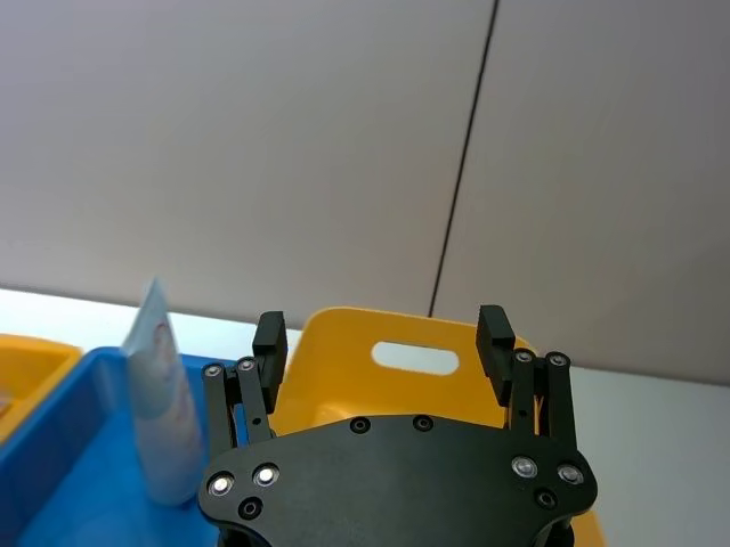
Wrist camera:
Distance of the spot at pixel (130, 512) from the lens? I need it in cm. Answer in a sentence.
It's about 33.2 cm away.
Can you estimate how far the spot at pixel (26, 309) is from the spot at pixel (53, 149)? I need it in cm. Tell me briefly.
Best guess: 19.9 cm.
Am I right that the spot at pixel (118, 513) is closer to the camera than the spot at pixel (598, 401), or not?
Yes
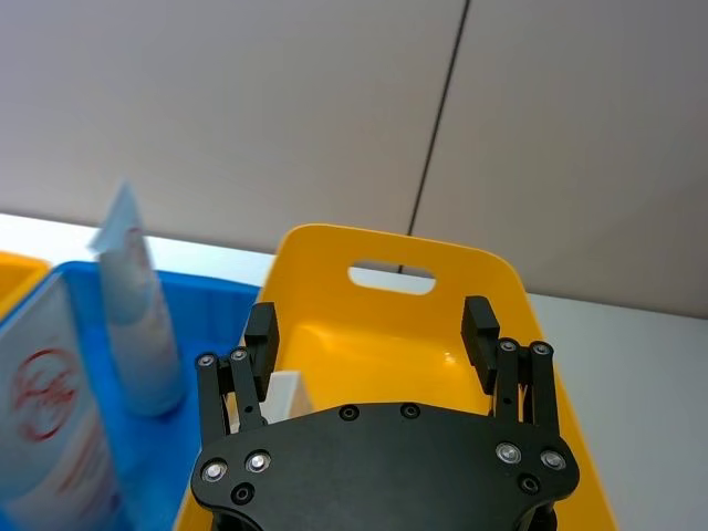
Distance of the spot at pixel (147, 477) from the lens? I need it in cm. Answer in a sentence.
It's about 29.7 cm away.
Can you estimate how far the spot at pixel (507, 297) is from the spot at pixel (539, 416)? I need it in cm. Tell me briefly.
Best guess: 22.9 cm.
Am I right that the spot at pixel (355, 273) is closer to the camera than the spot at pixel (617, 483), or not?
No
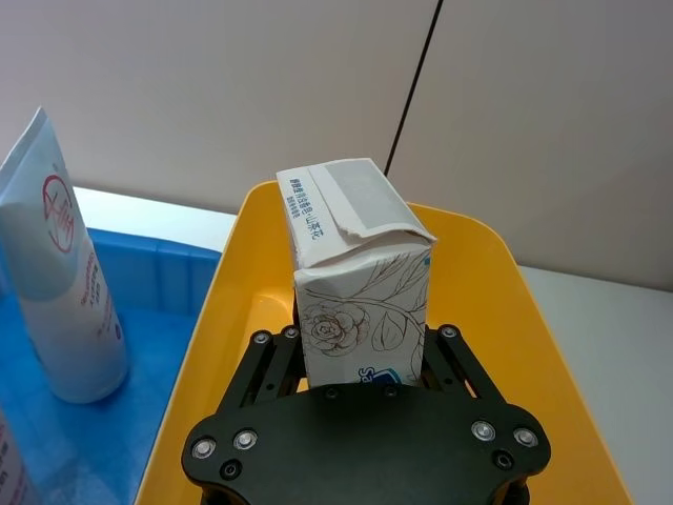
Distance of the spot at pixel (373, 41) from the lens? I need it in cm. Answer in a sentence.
It's about 36.9 cm away.
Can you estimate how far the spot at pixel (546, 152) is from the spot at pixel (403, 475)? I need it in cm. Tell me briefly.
Best guess: 42.7 cm.
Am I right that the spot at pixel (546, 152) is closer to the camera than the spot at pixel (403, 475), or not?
No
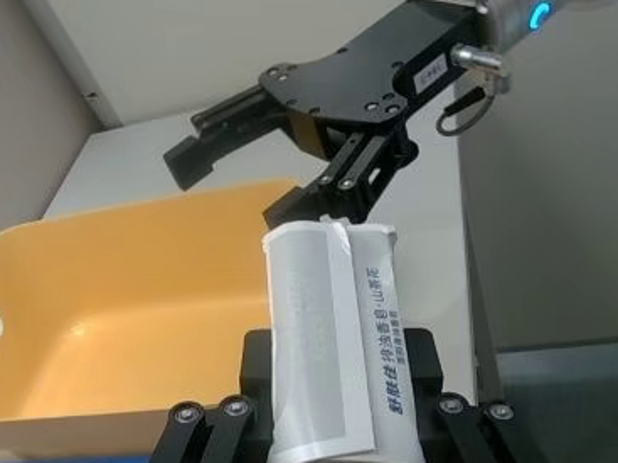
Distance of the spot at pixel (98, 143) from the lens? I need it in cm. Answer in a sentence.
It's about 97.3 cm away.
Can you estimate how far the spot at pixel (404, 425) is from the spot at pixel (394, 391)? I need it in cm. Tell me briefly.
Best guess: 0.8 cm.
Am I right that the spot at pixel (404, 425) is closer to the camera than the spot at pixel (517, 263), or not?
Yes
